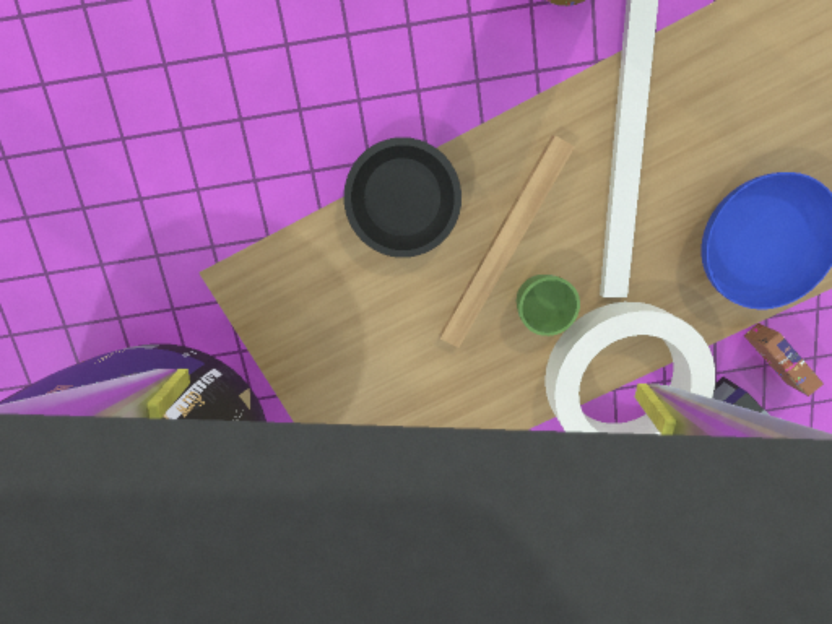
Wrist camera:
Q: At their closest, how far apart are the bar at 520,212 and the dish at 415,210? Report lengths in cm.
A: 3.0
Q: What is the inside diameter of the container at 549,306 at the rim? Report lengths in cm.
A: 3.5
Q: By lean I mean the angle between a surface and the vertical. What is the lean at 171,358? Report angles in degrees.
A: 9
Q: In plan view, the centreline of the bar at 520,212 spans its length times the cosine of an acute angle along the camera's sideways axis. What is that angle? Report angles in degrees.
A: 62
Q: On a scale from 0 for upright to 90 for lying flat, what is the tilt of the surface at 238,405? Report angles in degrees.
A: 8
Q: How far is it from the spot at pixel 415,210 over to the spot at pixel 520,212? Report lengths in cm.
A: 6.6
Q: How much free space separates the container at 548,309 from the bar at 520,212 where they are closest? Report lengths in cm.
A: 1.6
